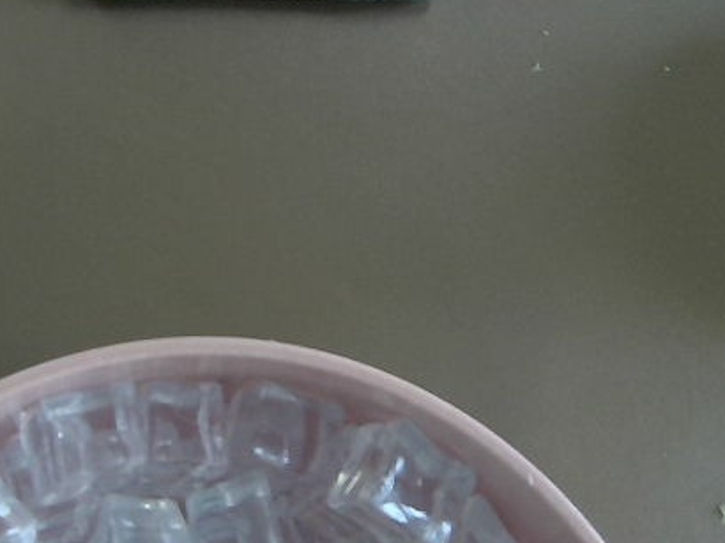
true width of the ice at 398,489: 3.1cm
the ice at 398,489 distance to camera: 19.4cm
